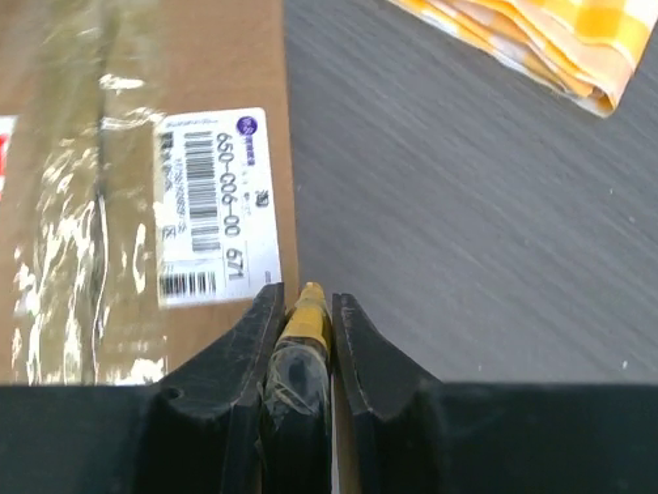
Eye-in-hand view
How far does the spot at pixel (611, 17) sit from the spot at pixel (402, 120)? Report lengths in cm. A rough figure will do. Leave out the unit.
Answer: 15
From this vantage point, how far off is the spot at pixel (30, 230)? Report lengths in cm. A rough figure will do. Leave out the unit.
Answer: 18
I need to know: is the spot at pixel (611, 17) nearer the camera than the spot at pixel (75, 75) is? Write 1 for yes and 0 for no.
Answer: 0
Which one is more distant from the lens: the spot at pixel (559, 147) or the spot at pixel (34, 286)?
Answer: spot at pixel (559, 147)
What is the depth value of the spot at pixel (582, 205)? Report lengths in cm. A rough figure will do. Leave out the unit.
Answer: 32
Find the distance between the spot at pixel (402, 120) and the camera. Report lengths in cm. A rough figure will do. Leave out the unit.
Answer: 31
